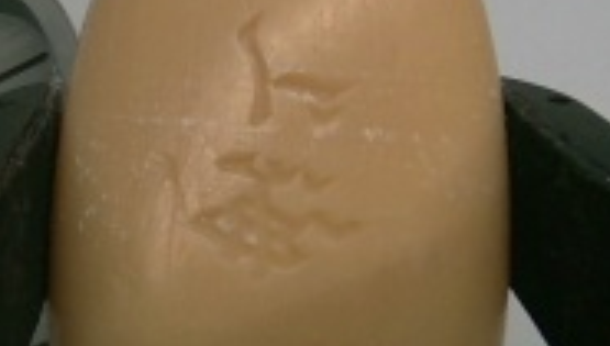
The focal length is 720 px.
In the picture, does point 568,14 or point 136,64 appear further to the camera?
point 568,14

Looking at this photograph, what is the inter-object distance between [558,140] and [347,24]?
2.7cm

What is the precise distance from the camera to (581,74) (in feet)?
0.79

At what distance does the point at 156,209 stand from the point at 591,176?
0.153ft

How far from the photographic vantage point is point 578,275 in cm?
8.4

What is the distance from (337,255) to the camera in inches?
3.11

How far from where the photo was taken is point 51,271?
85mm

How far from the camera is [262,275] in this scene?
0.255 ft

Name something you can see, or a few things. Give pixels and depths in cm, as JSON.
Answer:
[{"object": "soap bar", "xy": [285, 189], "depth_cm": 8.0}]

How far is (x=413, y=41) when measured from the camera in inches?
3.45

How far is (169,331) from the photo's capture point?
7.6cm

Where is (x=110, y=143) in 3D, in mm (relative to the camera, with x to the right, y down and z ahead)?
(-23, -3, 81)

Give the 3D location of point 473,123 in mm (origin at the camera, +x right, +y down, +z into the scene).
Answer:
(20, -6, 89)

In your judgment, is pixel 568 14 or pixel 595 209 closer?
pixel 595 209

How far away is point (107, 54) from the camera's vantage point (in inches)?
3.34

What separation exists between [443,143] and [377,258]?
0.02 meters

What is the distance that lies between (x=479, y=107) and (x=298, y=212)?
0.03 meters
